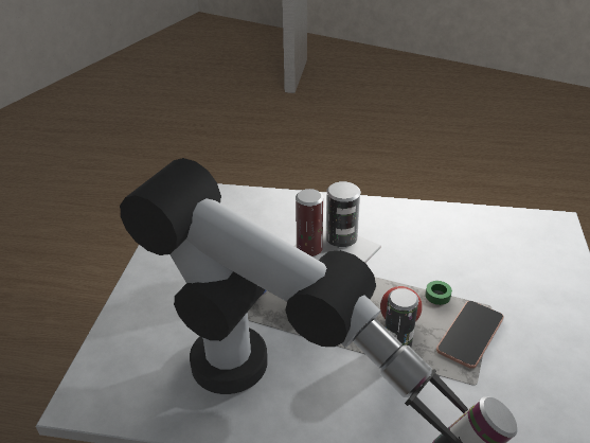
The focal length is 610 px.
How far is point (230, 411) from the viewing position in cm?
103.5

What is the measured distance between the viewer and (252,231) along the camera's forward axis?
93.1 centimetres

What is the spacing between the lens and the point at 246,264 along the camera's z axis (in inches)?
36.38

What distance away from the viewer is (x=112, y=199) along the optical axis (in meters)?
2.587

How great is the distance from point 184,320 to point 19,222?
1.753 meters

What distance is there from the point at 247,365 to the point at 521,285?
0.605 metres

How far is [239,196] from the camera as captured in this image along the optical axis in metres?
1.542

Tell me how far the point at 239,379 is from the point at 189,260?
9.83 inches

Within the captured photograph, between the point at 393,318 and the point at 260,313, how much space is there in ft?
0.946

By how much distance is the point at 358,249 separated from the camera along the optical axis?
1.230 metres

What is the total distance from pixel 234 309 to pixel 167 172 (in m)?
0.237

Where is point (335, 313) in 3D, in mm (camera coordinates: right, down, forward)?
(60, 136, 904)

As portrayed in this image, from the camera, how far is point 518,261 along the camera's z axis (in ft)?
4.370

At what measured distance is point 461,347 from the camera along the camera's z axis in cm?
112.8

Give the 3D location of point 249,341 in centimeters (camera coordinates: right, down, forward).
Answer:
(-8.0, 21.2, 107.3)

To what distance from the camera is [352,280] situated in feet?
3.103

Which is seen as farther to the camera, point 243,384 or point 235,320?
point 243,384

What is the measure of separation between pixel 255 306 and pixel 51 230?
4.908 feet

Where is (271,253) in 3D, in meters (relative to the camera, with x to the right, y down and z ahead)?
(-0.035, 0.049, 0.926)
